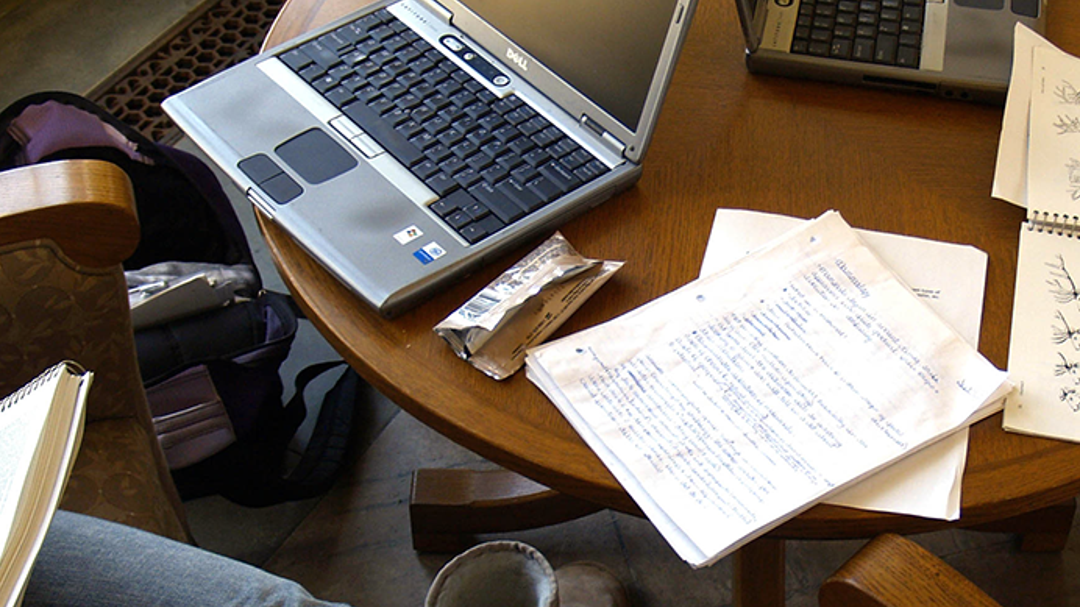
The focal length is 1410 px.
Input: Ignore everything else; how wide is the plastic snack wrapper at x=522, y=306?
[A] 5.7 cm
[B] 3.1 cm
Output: [A] 5.7 cm
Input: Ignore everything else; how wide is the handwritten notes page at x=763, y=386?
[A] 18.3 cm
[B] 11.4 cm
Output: [A] 18.3 cm
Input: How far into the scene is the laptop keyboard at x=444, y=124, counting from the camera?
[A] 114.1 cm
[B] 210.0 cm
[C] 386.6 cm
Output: [A] 114.1 cm
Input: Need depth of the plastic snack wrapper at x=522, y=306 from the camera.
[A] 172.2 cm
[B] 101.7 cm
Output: [B] 101.7 cm
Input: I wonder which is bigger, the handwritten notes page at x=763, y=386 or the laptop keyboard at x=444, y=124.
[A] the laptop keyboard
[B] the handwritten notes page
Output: [B] the handwritten notes page
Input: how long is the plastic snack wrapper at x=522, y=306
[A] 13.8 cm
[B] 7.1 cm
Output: [A] 13.8 cm
